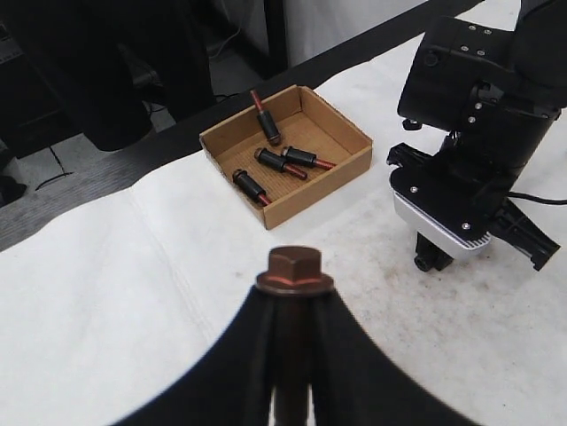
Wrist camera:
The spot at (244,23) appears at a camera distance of 181.2 cm.
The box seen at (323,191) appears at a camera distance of 49.9 cm.
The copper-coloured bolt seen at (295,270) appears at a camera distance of 10.9 cm.
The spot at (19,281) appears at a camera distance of 48.2 cm.
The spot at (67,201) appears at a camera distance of 55.3 cm.
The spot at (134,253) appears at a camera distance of 48.9 cm.
